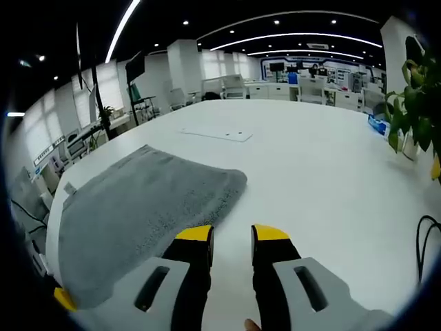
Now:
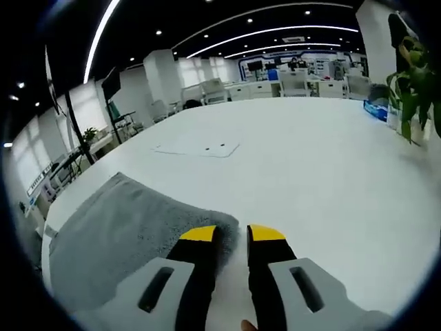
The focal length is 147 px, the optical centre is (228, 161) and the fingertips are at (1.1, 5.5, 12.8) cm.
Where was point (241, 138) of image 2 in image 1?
[256, 130]
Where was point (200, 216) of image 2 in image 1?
[222, 182]
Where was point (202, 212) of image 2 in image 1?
[225, 175]
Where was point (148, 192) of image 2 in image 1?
[178, 158]
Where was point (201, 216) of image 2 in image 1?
[223, 181]
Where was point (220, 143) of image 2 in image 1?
[238, 131]
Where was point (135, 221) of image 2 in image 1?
[167, 178]
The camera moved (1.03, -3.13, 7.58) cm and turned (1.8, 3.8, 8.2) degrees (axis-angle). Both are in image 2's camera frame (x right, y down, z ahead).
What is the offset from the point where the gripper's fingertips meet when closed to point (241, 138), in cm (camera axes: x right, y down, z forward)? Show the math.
Match in image 1: (256, 130)
Lens distortion: small
With the camera's turn undone = (256, 130) rotated by (-1.8, -3.8, -8.2) degrees = (242, 132)
Disparity in y = 132 - 138 = -6 px, too small to triangulate
Estimated depth ≈ 32.3 cm
Right of the camera ≈ 3.0 cm
Down from the camera ≈ -5.0 cm
From the fingertips = (right, down, depth) - fingertips = (3.0, -5.0, 32.3) - (1.1, 5.5, 12.8) = (1.9, -10.5, 19.5) cm
Is that point where the fingertips would close? no
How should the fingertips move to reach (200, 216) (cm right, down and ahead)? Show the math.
Match in image 1: (222, 182)
Lens distortion: too large to triangulate
Estimated depth ≈ 14.9 cm
Right of the camera ≈ -2.9 cm
Down from the camera ≈ 6.0 cm
From the fingertips = (right, down, depth) - fingertips = (-2.9, 6.0, 14.9) - (1.1, 5.5, 12.8) = (-4.0, 0.5, 2.1) cm
Is that point where the fingertips would close? no
